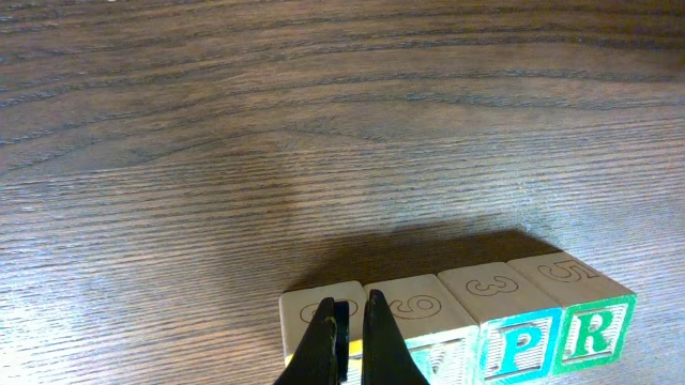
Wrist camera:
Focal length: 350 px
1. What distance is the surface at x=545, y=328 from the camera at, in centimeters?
11.4 centimetres
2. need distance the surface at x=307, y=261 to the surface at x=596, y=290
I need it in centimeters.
10.1 centimetres
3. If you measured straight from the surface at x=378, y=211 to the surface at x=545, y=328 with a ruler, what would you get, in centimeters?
6.7 centimetres
